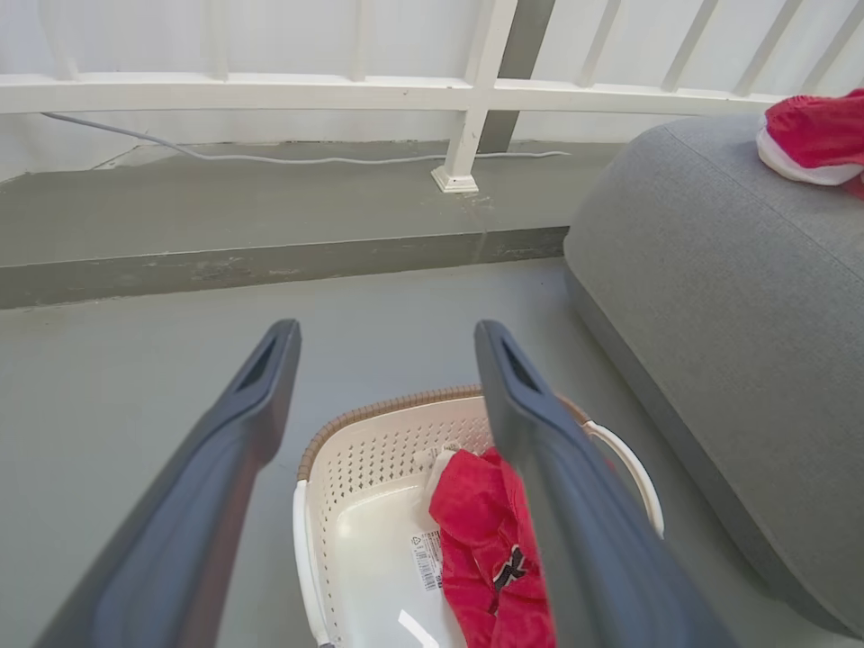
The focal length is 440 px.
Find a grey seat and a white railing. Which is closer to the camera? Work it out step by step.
Grey seat: pixel (741, 298), depth ≈ 40.2 cm
White railing: pixel (300, 89), depth ≈ 62.1 cm
Depths: 40.2 < 62.1
Closer to the camera: grey seat
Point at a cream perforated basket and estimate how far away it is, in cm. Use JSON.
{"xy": [354, 467], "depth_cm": 45.4}
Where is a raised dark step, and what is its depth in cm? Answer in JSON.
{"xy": [157, 261], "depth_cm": 61.8}
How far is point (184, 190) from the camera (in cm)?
72.5
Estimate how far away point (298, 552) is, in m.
0.300
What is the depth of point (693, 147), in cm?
47.1
